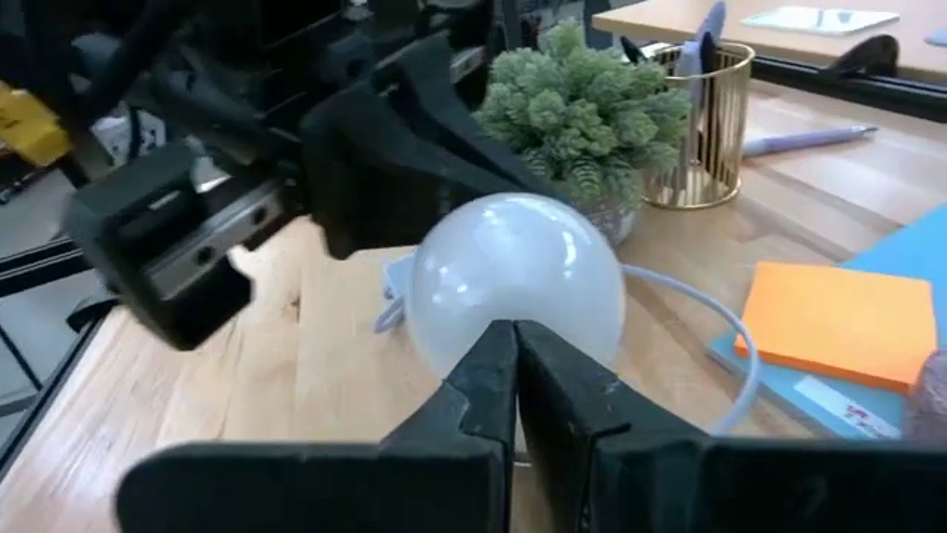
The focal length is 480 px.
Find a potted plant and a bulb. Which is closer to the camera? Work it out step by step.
Potted plant: at (583, 110), depth ~ 26.7 cm
Bulb: at (514, 258), depth ~ 11.9 cm
Compare the depths: 11.9 < 26.7
Closer to the camera: bulb
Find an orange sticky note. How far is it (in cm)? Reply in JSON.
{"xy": [839, 323], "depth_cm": 23.3}
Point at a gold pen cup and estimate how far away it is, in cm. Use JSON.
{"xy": [699, 185], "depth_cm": 35.7}
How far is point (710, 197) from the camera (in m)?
0.36
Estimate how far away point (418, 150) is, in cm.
15.4
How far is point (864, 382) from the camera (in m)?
0.21
